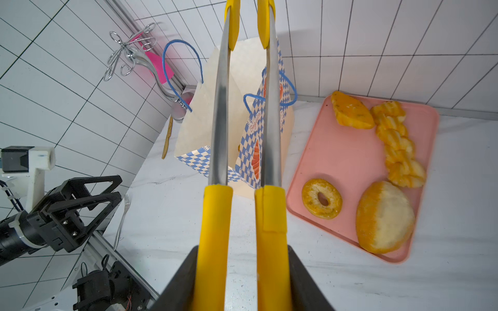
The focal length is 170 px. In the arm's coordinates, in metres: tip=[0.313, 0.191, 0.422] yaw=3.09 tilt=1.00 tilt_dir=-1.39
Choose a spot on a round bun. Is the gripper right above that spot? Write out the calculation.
Round bun: pixel (324, 205)
Where the gripper would land: (243, 254)
Error right in the picture ≈ 0.083 m
Error up in the picture ≈ 0.109 m
Picture right, in the arm's axes = (cos(yaw), sin(yaw)) = (cos(3.09), sin(3.09)) = (-0.999, 0.052)
Picture up, in the arm's axes = (-sin(yaw), cos(yaw)) = (-0.052, -0.999)
Move = error right · picture right + error up · picture up = 0.083 · (-0.999, 0.052) + 0.109 · (-0.052, -0.999) = (-0.089, -0.105) m
Goal = tip + move = (0.313, 0.191) + (-0.089, -0.105) = (0.224, 0.086) m
Distance to move = √((-0.089)² + (-0.105)²) = 0.138 m
Lined up (within 0.02 m)? 0.138 ≥ 0.02, so no
